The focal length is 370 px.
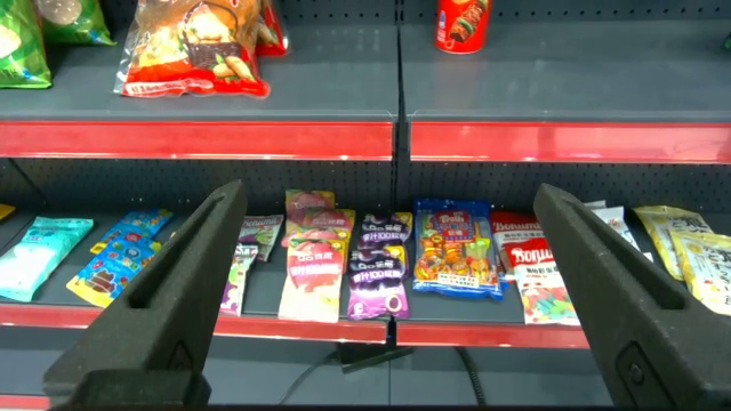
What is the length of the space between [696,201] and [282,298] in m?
0.864

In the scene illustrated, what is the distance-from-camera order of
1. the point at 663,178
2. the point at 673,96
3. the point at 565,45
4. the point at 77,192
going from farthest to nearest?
the point at 77,192
the point at 663,178
the point at 565,45
the point at 673,96

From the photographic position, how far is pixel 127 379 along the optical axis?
0.212ft

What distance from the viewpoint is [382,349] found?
3.077ft

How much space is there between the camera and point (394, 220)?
2.519 ft

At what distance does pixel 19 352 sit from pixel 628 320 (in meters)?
1.437

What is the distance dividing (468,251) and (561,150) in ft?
1.168

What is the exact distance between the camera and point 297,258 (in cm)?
70.2

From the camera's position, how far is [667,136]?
353 millimetres

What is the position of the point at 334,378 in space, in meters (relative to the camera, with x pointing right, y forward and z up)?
(-0.075, 0.920, -0.403)

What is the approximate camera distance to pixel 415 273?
668 mm

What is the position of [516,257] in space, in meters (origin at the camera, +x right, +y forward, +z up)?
(0.275, 0.676, -0.078)

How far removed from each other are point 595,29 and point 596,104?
240 millimetres

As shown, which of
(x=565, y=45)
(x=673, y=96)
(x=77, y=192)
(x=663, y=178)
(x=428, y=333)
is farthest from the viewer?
(x=77, y=192)

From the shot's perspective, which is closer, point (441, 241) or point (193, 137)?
point (193, 137)

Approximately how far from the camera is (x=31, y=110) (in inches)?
16.50

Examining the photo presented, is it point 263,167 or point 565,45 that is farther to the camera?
point 263,167

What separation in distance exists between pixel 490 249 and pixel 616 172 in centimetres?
30.5

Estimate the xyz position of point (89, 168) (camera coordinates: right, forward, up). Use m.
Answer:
(-0.614, 0.831, 0.104)

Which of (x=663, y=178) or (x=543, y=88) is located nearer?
(x=543, y=88)

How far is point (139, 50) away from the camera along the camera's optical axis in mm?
429

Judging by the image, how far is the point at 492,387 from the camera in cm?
90.3

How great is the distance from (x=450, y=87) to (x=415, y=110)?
0.230 ft
